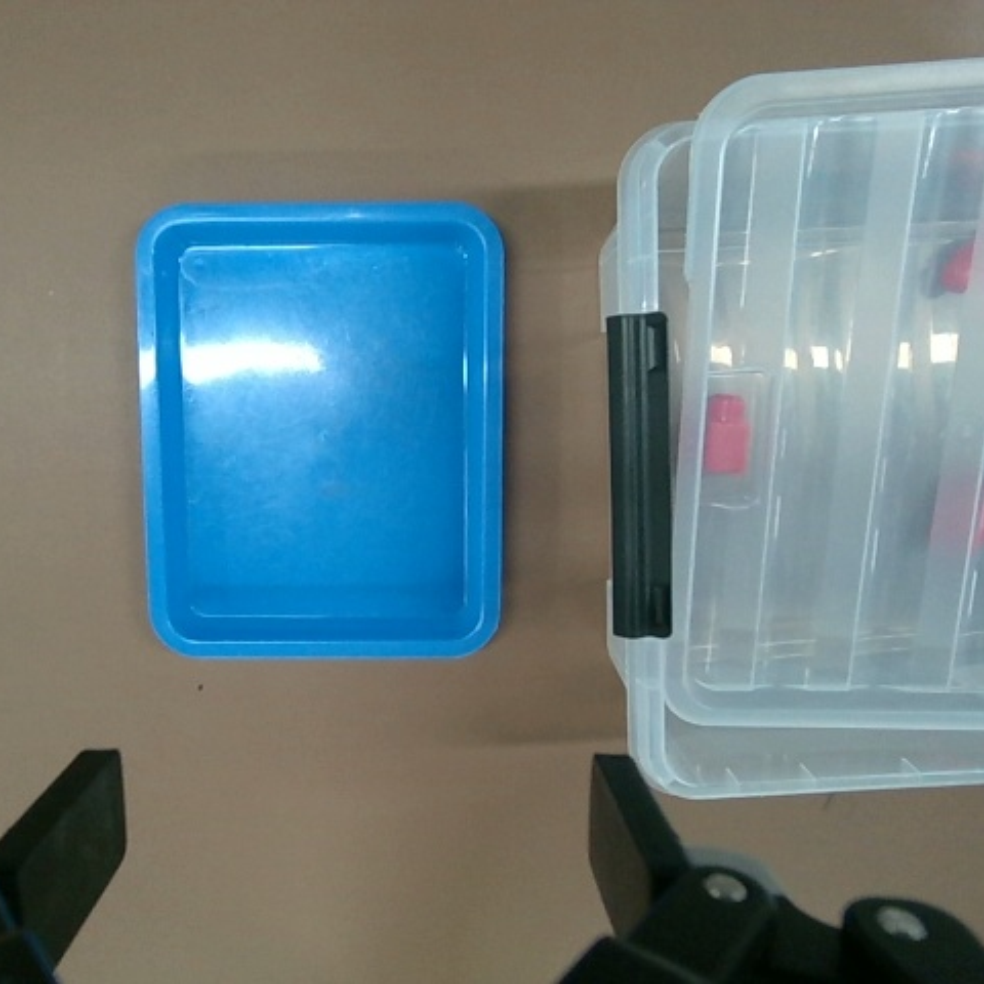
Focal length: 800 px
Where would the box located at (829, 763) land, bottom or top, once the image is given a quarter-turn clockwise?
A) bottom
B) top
A
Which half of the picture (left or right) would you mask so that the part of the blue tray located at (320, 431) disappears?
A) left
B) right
A
